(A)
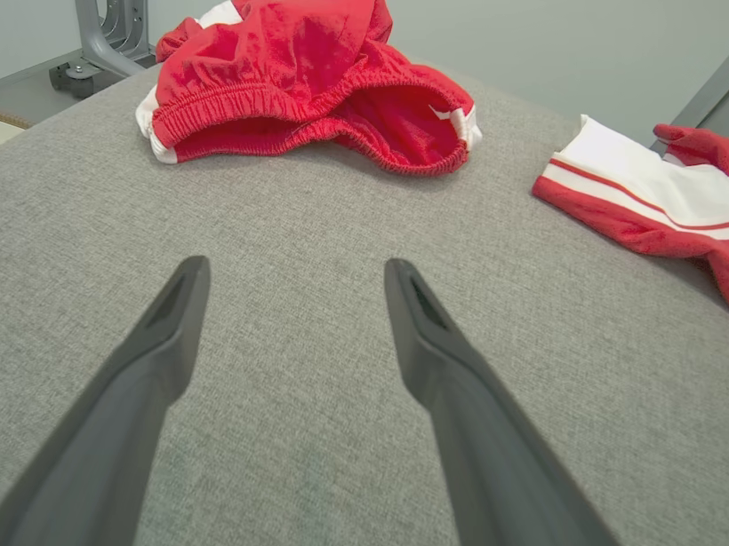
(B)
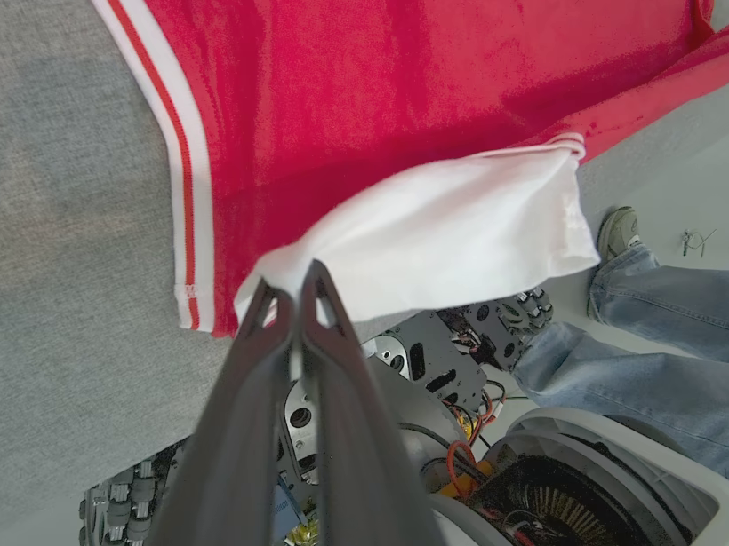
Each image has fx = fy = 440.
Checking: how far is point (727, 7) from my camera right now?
397 mm, roughly.
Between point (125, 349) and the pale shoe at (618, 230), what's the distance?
Approximately 1046 mm.
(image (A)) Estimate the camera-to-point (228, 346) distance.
That's 174 mm.
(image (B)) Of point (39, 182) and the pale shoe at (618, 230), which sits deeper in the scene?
The pale shoe at (618, 230) is further.
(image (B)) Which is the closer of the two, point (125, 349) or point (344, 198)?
Pretty sure it's point (125, 349).
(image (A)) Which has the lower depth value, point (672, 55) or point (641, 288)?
Point (641, 288) is closer to the camera.
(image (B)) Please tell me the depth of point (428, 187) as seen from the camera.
156 mm from the camera.
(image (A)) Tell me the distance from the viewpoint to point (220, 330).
The camera is 177 mm from point (220, 330).
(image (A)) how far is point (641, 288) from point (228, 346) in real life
It comes to 228 mm.
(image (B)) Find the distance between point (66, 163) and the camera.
Its depth is about 133 mm.
